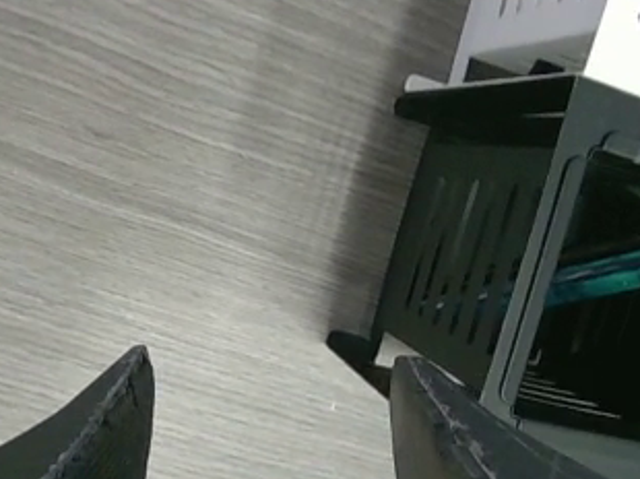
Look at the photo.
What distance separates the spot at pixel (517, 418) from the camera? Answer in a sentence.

The spot at pixel (517, 418) has a depth from the camera of 22.1 cm.

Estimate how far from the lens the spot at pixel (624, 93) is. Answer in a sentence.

From where the picture was taken, the spot at pixel (624, 93) is about 21.5 cm away.

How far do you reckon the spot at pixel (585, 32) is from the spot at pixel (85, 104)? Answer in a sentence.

Measured point to point, the spot at pixel (585, 32) and the spot at pixel (85, 104) are 17.7 cm apart.

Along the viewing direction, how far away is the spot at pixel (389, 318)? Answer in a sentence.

In this image, the depth of the spot at pixel (389, 318) is roughly 31.8 cm.

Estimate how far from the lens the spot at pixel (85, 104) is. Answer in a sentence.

The camera is separated from the spot at pixel (85, 104) by 30.2 cm.

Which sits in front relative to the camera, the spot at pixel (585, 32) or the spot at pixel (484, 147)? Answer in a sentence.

For the spot at pixel (585, 32) versus the spot at pixel (484, 147), closer to the camera is the spot at pixel (585, 32).

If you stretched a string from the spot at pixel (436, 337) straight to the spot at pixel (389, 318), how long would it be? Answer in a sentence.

The actual distance between the spot at pixel (436, 337) and the spot at pixel (389, 318) is close to 5.5 cm.

